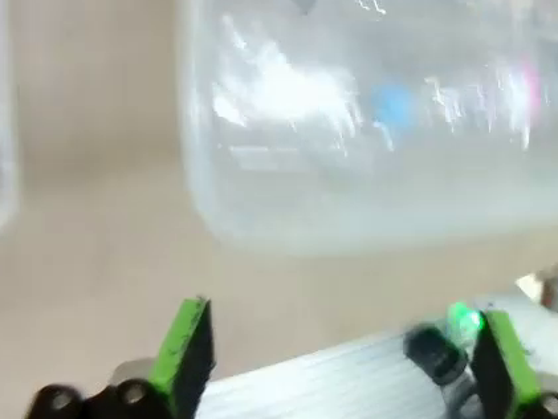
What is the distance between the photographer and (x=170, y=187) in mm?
484

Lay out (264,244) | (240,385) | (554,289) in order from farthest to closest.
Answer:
1. (554,289)
2. (240,385)
3. (264,244)

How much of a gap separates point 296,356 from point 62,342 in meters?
0.290

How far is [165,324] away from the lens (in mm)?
527

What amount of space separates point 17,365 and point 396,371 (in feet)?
2.190

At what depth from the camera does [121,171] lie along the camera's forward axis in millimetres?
463

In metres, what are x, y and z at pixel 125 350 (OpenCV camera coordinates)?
(-0.179, 0.162, 0.520)

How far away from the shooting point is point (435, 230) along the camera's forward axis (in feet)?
2.005

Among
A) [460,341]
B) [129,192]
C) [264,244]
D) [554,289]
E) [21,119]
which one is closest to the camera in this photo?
[21,119]

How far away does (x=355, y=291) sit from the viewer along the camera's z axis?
0.599 meters

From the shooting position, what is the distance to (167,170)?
1.570 feet

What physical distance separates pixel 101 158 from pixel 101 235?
0.263ft

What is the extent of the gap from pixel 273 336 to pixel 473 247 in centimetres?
31.0

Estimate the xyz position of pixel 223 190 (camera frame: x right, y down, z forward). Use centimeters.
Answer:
(-5.9, -2.0, 50.4)

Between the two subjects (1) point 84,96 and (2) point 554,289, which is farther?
(2) point 554,289

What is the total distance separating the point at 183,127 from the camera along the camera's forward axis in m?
0.470

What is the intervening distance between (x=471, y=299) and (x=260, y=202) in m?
0.375

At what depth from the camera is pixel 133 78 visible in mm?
439

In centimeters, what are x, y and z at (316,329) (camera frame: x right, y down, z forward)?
(4.6, 15.3, 59.8)

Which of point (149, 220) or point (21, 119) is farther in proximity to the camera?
point (149, 220)

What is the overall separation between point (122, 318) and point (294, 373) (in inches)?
14.76

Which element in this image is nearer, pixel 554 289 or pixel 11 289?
pixel 11 289

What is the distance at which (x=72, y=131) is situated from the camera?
0.435m
